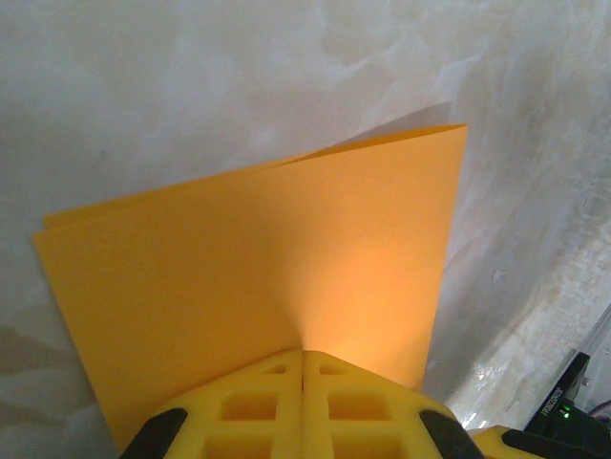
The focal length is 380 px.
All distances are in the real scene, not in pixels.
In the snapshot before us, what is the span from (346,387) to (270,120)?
0.170 feet

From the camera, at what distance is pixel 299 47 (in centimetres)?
6.7

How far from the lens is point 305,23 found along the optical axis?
0.07m

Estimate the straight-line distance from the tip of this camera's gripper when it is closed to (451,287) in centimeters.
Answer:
7.4

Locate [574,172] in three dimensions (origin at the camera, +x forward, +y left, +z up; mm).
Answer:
(197, -146, 32)

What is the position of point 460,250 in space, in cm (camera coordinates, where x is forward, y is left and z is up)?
(13.5, -5.8, -0.6)

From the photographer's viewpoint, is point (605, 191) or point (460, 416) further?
point (605, 191)

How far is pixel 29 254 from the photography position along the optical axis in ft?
0.16

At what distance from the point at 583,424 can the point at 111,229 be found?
465 mm

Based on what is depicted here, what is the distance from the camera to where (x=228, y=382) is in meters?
0.07

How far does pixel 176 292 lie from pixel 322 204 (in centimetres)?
3.4

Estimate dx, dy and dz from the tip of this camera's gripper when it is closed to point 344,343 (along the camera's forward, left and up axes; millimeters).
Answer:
(9, -11, 4)

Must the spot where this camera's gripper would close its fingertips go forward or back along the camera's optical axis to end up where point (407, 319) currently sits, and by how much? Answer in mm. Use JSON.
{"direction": "forward", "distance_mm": 27}

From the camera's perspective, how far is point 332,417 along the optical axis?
0.237ft

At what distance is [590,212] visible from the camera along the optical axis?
0.25 meters

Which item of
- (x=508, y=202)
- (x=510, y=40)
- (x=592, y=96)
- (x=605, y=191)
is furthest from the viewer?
(x=605, y=191)

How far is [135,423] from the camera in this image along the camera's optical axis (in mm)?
68

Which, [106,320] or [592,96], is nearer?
[106,320]

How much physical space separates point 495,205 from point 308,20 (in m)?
0.11

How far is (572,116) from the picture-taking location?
0.552 ft

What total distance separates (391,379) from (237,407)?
73 mm

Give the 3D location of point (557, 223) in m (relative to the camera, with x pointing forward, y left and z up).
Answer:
(0.205, -0.142, 0.005)

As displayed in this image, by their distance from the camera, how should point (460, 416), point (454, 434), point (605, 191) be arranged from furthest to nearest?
point (605, 191), point (460, 416), point (454, 434)

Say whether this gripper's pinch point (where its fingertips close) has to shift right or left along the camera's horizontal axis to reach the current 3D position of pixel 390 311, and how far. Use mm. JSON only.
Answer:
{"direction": "right", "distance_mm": 27}

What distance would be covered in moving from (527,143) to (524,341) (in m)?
0.15

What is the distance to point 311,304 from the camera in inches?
3.48

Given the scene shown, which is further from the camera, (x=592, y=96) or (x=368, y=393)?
(x=592, y=96)
